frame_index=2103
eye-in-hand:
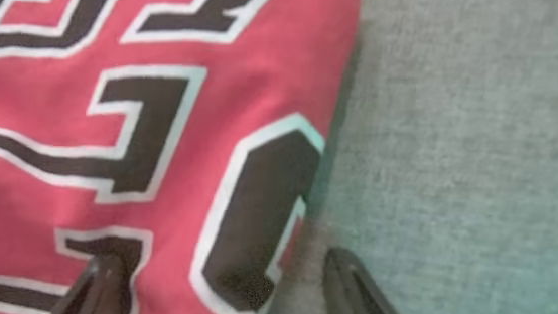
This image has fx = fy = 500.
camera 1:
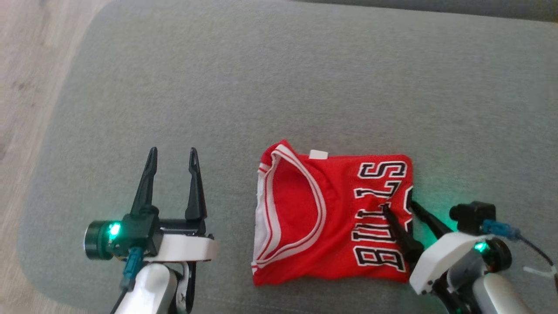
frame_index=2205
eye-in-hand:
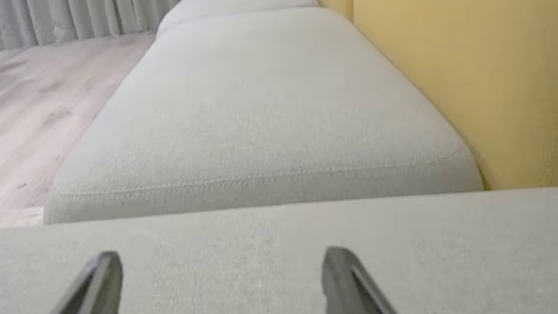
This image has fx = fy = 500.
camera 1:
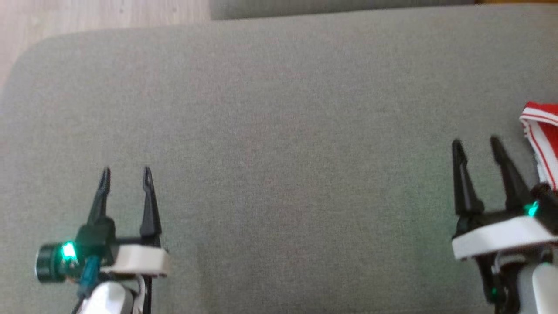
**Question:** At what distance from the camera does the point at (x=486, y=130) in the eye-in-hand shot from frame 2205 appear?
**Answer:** 25.7 in

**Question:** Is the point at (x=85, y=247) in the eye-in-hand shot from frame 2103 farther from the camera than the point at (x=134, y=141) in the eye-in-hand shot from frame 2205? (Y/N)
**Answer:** N

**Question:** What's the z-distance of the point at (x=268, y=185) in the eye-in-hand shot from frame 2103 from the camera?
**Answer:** 3.5 in

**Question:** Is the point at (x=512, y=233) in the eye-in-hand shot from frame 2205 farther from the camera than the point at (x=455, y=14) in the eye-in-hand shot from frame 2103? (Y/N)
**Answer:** Y

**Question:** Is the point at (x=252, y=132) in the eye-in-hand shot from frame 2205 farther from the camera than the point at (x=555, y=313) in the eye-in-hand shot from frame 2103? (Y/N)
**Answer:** Y

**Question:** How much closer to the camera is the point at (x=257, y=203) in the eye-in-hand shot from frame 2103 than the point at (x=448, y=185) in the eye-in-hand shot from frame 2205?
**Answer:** 20.5 in

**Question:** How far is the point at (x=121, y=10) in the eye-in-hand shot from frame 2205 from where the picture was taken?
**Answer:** 139.3 in

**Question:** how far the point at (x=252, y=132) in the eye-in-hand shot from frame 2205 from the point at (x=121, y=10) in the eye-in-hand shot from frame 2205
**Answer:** 127.1 in

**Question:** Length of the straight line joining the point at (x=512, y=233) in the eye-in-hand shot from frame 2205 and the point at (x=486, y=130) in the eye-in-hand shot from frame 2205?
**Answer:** 11.6 in

